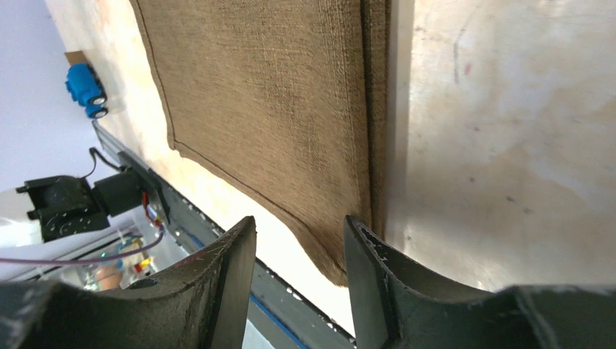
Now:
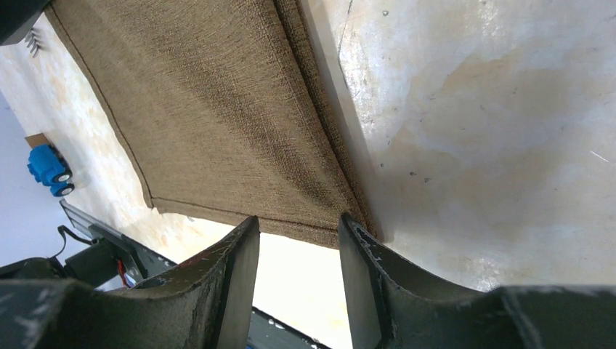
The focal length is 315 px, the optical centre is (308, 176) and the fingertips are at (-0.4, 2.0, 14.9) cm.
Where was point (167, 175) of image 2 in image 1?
[195, 129]
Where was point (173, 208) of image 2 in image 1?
[195, 158]
